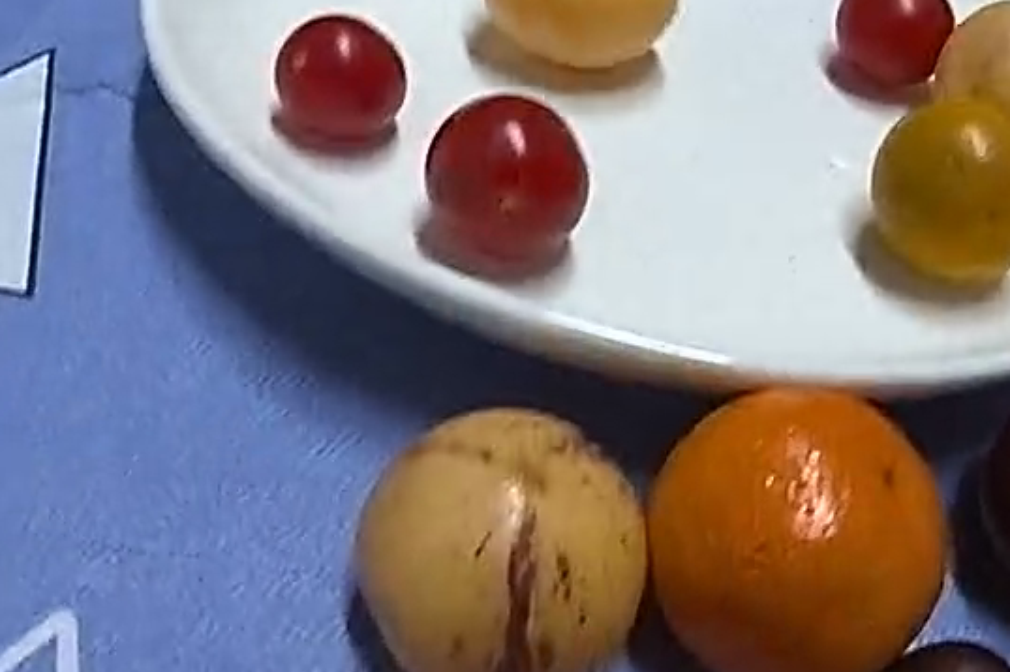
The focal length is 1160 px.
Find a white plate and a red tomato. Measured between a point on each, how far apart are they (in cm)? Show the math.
White plate: at (710, 265), depth: about 22.8 cm
Red tomato: at (502, 164), depth: about 20.3 cm
Offset across the image: about 4.6 cm
Depth offset = 22.8 - 20.3 = 2.5 cm
Distance = sqrt(offset across the image^2 + depth offset^2) = sqrt(4.6^2 + 2.5^2) = 5.2 cm
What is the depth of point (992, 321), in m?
0.219
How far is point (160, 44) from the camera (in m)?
0.219
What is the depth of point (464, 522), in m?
0.159
